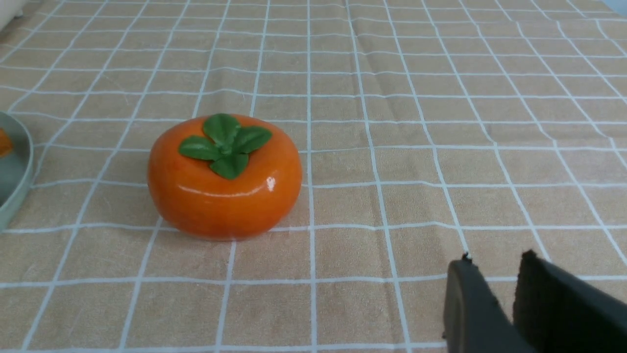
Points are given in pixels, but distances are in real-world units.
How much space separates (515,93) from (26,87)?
44.1 cm

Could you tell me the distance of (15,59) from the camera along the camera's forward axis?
43.5 centimetres

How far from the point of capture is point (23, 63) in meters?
0.43

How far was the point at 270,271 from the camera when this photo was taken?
0.26m

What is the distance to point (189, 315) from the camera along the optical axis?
23.7 cm

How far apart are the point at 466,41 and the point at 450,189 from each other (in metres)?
0.24

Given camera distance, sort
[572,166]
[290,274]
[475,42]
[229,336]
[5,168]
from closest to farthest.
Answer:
[229,336], [290,274], [5,168], [572,166], [475,42]

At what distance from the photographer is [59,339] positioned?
0.23 metres

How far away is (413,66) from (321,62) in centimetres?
9.3

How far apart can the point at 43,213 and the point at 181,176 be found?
0.12 meters

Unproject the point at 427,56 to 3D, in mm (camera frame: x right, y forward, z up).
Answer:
(108, 460, 132)

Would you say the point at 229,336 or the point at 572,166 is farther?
the point at 572,166

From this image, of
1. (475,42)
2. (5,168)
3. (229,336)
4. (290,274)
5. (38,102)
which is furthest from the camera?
(475,42)

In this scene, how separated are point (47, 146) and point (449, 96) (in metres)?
0.33

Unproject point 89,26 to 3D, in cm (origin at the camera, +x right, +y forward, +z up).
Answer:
(-25.8, 49.4, 17.5)

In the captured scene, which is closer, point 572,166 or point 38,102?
point 572,166

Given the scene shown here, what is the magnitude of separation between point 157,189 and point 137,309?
6.5 cm

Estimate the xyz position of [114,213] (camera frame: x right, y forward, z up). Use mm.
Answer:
(-134, 289, -18)

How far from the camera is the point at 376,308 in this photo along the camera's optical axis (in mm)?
243

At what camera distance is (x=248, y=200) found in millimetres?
241

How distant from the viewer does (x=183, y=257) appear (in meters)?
0.27

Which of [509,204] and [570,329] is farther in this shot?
[509,204]

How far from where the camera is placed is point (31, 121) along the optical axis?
0.36 metres
